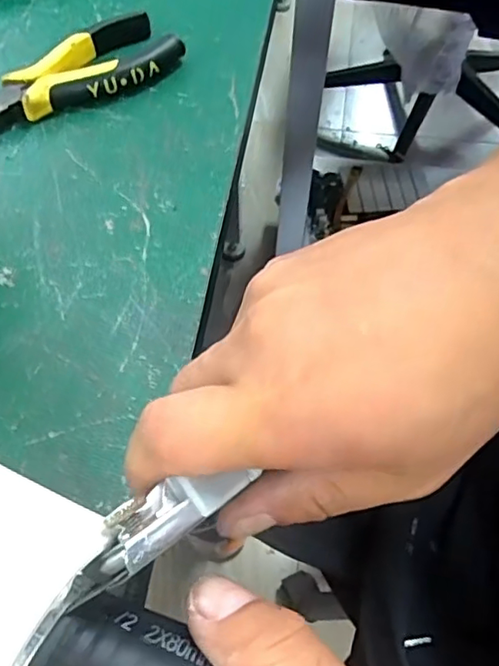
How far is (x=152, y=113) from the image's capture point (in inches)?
12.70

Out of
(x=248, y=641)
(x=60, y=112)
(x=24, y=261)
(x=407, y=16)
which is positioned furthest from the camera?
(x=407, y=16)

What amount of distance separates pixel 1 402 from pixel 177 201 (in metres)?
0.126

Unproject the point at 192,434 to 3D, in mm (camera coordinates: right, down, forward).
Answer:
(-14, 26, 145)

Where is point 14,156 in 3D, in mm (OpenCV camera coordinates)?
(-126, -94, 305)

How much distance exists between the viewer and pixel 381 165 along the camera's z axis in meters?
1.094

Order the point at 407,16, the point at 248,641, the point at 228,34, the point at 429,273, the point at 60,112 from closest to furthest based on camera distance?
the point at 248,641
the point at 429,273
the point at 60,112
the point at 228,34
the point at 407,16

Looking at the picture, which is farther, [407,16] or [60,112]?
[407,16]

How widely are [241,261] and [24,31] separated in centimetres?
93.7

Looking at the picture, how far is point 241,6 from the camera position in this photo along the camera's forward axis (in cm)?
38.6

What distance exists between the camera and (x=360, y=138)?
60.10 inches

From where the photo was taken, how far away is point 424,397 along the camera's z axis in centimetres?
13.8

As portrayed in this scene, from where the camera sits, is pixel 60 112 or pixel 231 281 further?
pixel 231 281

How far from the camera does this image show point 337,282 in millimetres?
157

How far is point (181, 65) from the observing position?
34.5 centimetres

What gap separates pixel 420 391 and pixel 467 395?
13mm

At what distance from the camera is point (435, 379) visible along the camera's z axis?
0.139 meters

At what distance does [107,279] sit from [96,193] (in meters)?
0.055

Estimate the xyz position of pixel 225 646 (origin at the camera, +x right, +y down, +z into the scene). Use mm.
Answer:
(-6, 74, 135)

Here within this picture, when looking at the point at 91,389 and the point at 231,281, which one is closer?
the point at 91,389

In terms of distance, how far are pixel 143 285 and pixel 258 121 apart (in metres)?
1.304

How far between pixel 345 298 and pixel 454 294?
27mm

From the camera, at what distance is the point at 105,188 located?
29.1cm
